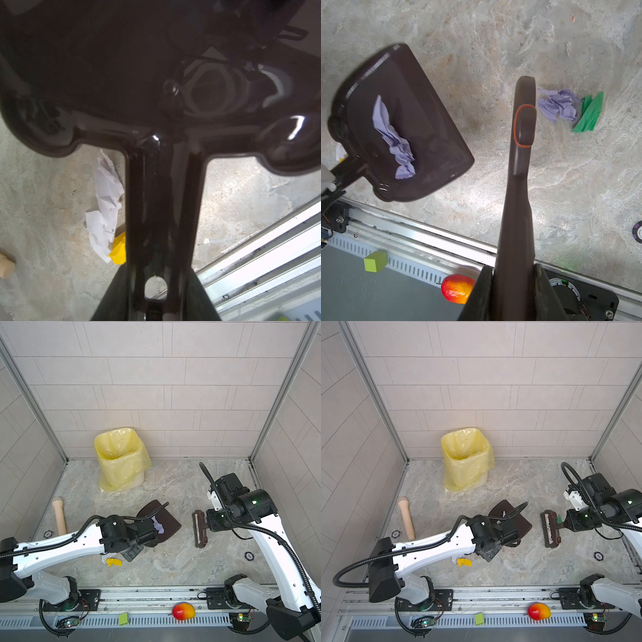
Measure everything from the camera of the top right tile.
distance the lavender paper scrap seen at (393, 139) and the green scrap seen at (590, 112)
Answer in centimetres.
They're about 28.7 cm apart.
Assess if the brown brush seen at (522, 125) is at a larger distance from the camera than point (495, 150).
No
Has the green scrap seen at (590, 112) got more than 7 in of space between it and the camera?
Yes
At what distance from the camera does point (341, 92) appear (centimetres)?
I'd say 25.7 cm.
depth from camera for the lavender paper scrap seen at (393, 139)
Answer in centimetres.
Maybe 25.5 cm.
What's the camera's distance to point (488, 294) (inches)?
Point (488, 294) sits about 2.8 in away.
